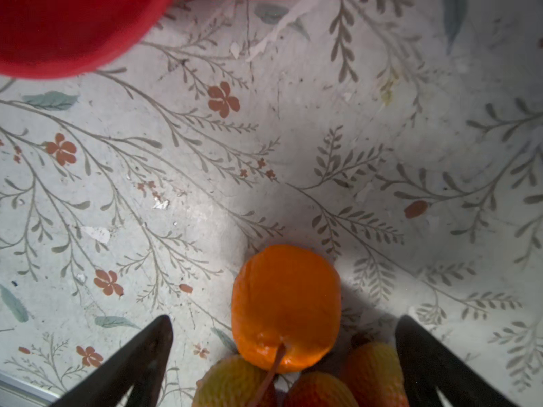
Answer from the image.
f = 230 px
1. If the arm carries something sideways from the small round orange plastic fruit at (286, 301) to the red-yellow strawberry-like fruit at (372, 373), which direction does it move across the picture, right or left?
Right
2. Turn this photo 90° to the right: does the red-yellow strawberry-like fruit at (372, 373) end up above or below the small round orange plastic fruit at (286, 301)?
Below
